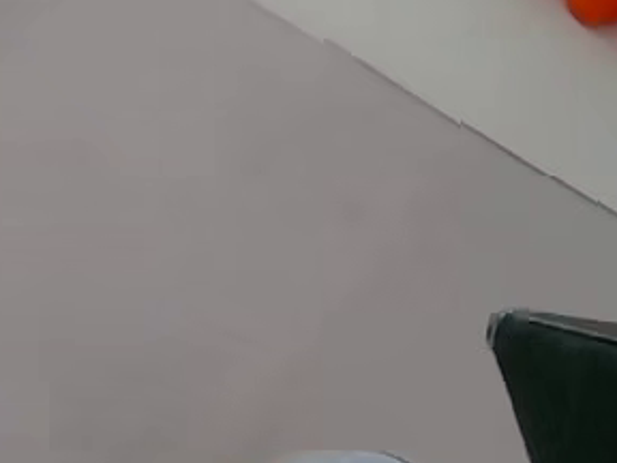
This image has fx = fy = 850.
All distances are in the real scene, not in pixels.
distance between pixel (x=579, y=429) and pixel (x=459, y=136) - 315 millimetres.
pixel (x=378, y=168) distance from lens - 370 millimetres.
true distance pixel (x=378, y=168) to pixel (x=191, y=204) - 85 millimetres.
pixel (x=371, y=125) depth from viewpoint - 383 millimetres.
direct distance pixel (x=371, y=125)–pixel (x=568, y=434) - 300 millimetres.
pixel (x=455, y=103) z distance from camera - 405 millimetres.
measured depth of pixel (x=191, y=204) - 332 millimetres.
